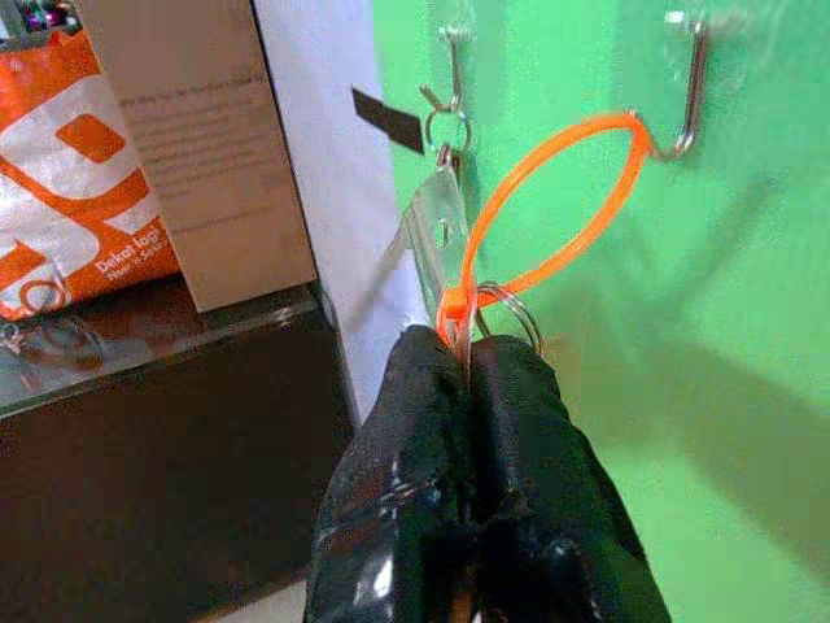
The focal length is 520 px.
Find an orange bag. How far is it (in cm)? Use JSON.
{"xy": [82, 232], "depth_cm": 68.1}
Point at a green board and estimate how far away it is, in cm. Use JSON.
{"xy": [687, 334], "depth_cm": 13.0}
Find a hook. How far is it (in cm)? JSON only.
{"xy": [698, 29], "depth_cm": 10.4}
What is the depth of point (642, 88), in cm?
12.1
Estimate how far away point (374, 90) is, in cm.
30.2
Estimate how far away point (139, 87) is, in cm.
53.6
